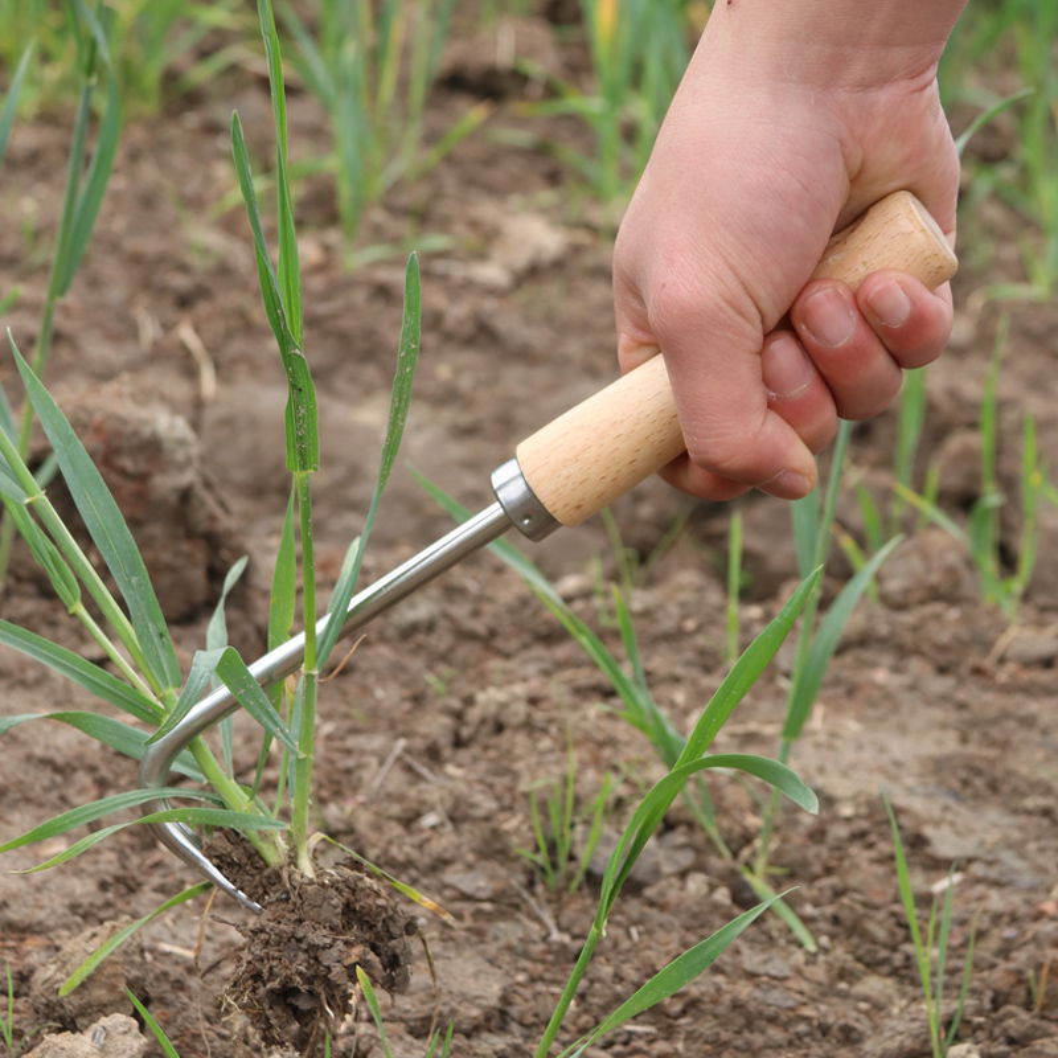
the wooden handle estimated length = 13 cm.
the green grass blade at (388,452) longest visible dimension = 10 cm.
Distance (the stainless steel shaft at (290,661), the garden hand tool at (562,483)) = 9 cm.
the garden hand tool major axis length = 26 cm.
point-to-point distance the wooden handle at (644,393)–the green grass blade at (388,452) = 8 cm.
